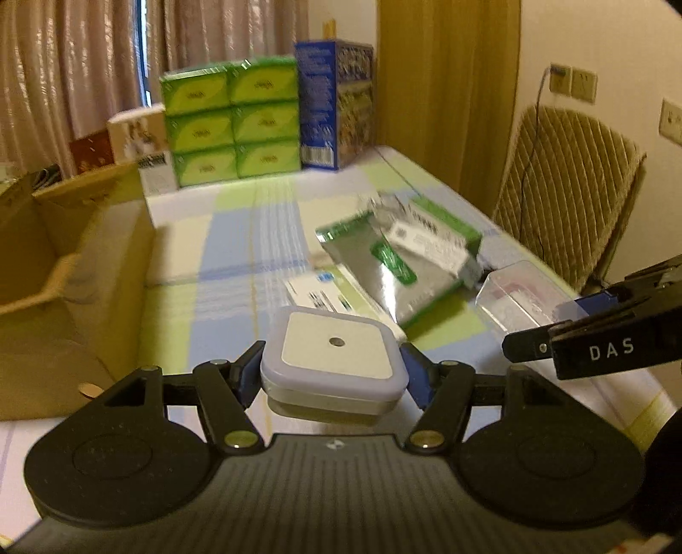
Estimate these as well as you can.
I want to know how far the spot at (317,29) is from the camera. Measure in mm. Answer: 1022 mm
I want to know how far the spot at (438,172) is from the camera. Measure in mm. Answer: 890 mm
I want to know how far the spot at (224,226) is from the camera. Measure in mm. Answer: 464 mm
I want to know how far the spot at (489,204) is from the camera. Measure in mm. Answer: 1020 mm
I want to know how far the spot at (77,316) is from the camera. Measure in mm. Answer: 159 mm
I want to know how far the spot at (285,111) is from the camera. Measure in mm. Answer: 553 mm
